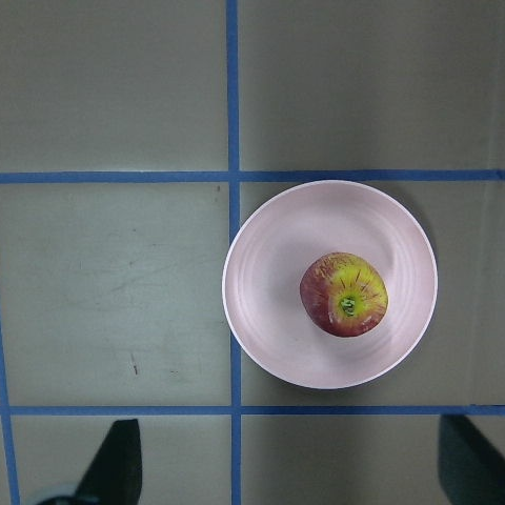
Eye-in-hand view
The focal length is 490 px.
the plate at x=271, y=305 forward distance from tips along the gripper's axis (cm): 31.6
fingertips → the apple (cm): 25.4
